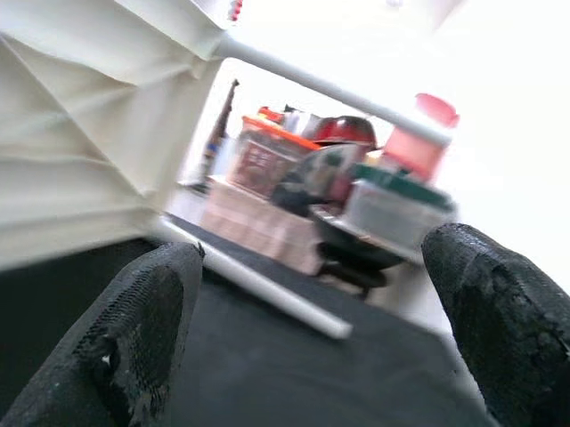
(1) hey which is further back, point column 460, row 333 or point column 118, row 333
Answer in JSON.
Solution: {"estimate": "point column 460, row 333"}
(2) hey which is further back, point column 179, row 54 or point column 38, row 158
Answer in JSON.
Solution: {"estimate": "point column 179, row 54"}
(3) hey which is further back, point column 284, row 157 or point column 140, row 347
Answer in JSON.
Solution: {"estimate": "point column 284, row 157"}
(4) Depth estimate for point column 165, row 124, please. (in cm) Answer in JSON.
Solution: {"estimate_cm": 46.4}
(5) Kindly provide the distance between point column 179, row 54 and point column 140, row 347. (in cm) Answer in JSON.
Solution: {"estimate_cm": 43.1}
